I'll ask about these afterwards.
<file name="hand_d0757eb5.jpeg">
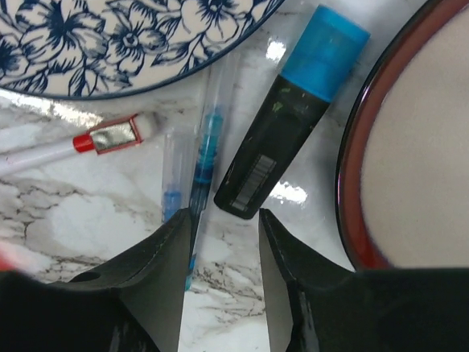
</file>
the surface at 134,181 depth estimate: 17 cm
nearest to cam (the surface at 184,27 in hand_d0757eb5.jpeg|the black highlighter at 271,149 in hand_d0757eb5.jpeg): the surface at 184,27 in hand_d0757eb5.jpeg
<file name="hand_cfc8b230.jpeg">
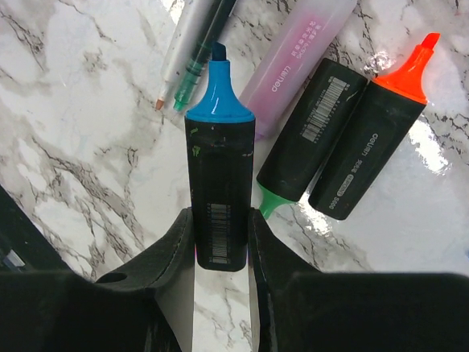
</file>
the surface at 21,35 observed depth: 20 cm
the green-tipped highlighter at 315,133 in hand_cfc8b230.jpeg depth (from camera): 16 cm
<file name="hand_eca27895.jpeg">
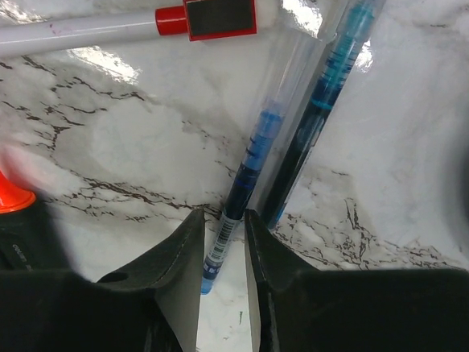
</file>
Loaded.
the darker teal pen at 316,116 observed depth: 12 cm
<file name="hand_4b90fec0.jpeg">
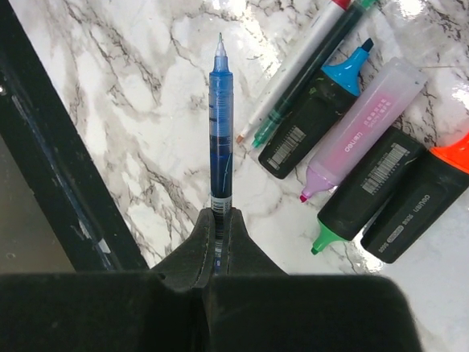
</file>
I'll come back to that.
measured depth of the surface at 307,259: 24 cm
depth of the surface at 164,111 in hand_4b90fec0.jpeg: 26 cm
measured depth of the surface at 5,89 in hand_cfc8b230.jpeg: 22 cm
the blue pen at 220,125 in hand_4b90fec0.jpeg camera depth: 12 cm
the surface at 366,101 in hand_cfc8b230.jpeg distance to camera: 15 cm
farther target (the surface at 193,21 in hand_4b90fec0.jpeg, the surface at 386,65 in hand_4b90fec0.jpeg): the surface at 193,21 in hand_4b90fec0.jpeg
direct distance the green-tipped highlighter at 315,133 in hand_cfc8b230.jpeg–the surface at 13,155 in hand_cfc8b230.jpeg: 22 cm
